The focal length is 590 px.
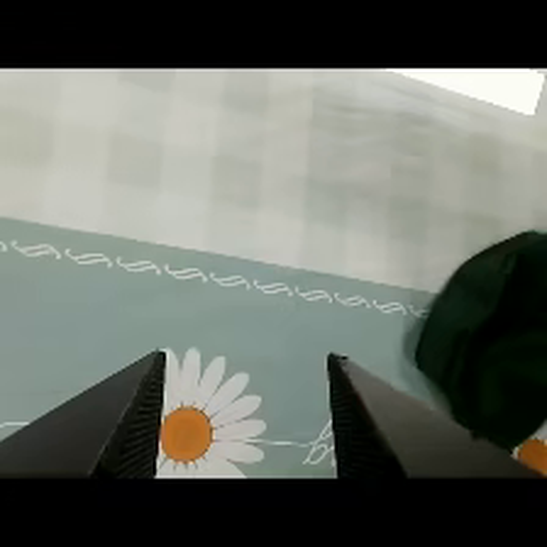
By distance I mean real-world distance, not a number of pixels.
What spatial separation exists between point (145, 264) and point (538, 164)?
39.0 centimetres

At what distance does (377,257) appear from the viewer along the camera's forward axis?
0.485 meters

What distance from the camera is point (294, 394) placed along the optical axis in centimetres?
44.2

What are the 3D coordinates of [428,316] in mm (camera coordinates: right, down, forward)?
(146, 28, 494)

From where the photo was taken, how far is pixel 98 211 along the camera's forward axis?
1.352 ft

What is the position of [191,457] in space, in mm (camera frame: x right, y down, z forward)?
(-44, 122, 408)

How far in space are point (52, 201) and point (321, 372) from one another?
23.3cm

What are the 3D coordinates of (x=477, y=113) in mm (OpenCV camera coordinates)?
(207, -158, 544)

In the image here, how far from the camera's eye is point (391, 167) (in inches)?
19.78

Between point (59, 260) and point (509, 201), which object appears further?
point (509, 201)

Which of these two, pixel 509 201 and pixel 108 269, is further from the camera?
pixel 509 201

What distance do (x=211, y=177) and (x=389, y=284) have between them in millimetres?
171

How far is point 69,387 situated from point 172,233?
12.9 cm

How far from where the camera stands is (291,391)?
0.441m

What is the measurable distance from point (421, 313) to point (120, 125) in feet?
0.928

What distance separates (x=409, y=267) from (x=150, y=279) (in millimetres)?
218

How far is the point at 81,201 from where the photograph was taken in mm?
409

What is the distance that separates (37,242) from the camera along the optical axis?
39.4 centimetres

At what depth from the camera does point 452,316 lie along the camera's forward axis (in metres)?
0.492

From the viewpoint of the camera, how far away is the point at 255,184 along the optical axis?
1.497ft
